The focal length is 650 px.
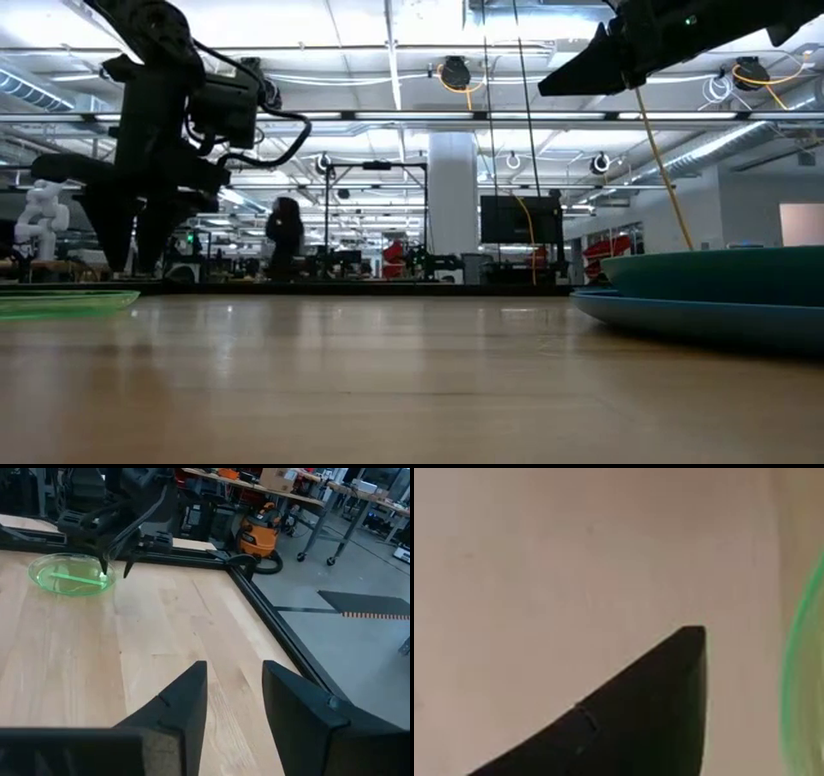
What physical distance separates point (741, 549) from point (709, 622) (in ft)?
0.06

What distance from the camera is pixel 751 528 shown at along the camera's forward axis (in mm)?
133

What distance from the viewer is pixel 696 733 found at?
0.308ft

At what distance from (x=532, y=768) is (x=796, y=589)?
88mm

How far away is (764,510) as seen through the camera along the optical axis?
0.429ft

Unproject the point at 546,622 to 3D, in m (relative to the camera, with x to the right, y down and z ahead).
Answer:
(-0.015, 0.000, 0.153)

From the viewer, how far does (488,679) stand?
16.2cm

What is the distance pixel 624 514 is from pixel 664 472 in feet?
0.04

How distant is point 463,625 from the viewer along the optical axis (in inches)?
6.15

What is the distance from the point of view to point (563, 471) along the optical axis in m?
0.13

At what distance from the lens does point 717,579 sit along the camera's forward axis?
0.14 m

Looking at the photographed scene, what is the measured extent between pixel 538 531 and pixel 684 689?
6.8cm

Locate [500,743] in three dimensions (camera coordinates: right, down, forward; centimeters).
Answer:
(-2.7, 2.9, 17.1)

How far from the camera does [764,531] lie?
5.23 inches

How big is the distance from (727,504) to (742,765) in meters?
0.07

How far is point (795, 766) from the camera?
16.1 centimetres

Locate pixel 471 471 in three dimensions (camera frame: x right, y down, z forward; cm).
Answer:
(-2.9, -3.1, 13.8)

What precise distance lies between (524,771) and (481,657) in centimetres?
9.6
